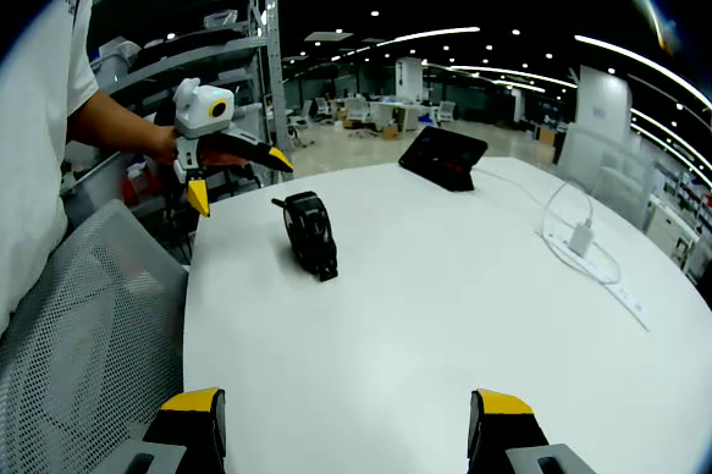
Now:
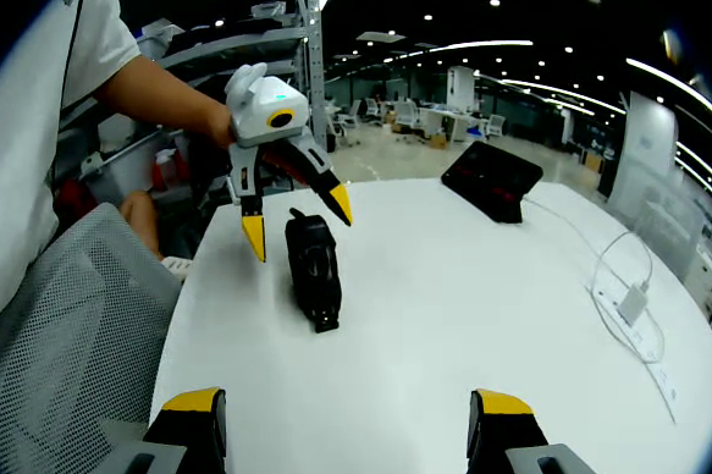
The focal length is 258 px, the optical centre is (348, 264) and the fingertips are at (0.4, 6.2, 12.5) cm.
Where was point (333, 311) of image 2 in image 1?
[331, 262]
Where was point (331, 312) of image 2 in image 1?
[330, 263]
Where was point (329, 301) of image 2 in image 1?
[327, 255]
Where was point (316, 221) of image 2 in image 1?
[307, 195]
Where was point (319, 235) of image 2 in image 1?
[313, 203]
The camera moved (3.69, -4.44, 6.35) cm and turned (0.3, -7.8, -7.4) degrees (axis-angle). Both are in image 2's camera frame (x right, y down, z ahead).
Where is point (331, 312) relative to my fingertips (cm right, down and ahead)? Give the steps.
Same point in image 1: (330, 263)
Lens distortion: small
Corrected for the turn = (330, 263) rotated by (-0.3, 7.8, 7.4) degrees = (365, 264)
Shift in y = 264 − 312 = -48 px
Pixels from centre = 264 − 264 = 0 px
Depth = (focal length × move down − pixels from centre × move ahead) ÷ shift = (258 × (-4.44) − 0 × 6.35) ÷ (-48) = (-1145.52 − 0) ÷ (-48) = -1145.52 ÷ (-48) = 23.9 cm
Right of the camera = (x − centre x) × depth ÷ focal length = (331 − 348) × 23.9 ÷ 258 = -1.6 cm
Down from the camera = (y − centre y) × depth ÷ focal length = (312 − 264) × 23.9 ÷ 258 = 4.4 cm
From the fingertips = (right, down, depth) − fingertips = (-1.6, 4.4, 23.9) − (0.4, 6.2, 12.5) = (-2.0, -1.8, 11.4) cm
If I closed now, would that point be between the fingertips? no
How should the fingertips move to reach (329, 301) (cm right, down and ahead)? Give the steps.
Same point in image 1: (327, 255)
Lens distortion: small
Corrected for the turn = (327, 255) rotated by (-0.3, 7.8, 7.4) degrees = (363, 256)
Shift in y = 256 − 301 = -45 px
Pixels from centre = 256 − 264 = -8 px
Depth = (focal length × move down − pixels from centre × move ahead) ÷ shift = (258 × (-4.44) − (-8) × 6.35) ÷ (-45) = (-1145.52 − (-50.8)) ÷ (-45) = -1094.72 ÷ (-45) = 24.3 cm
Right of the camera = (x − centre x) × depth ÷ focal length = (329 − 348) × 24.3 ÷ 258 = -1.8 cm
Down from the camera = (y − centre y) × depth ÷ focal length = (301 − 264) × 24.3 ÷ 258 = 3.5 cm
From the fingertips = (right, down, depth) − fingertips = (-1.8, 3.5, 24.3) − (0.4, 6.2, 12.5) = (-2.2, -2.7, 11.8) cm
If I closed now, would that point be between the fingertips? no
